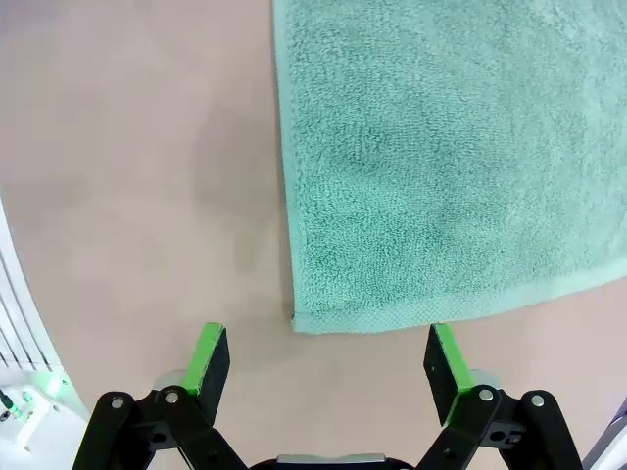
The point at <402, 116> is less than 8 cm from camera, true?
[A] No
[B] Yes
[A] No
